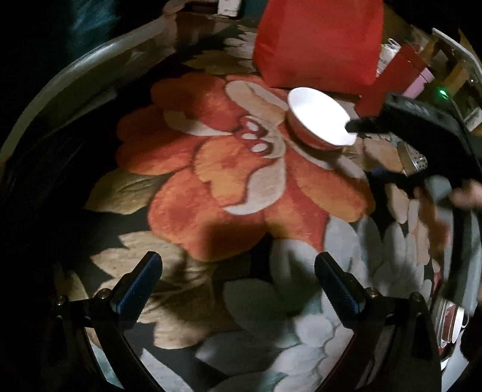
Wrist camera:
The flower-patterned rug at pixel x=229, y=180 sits 20.3 centimetres from the camera.
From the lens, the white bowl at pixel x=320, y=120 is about 24.6 centimetres away.
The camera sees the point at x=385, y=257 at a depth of 21.2 centimetres.
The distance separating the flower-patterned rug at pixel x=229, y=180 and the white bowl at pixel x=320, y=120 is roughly 17.5 centimetres.
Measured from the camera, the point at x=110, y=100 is 20.2 centimetres away.
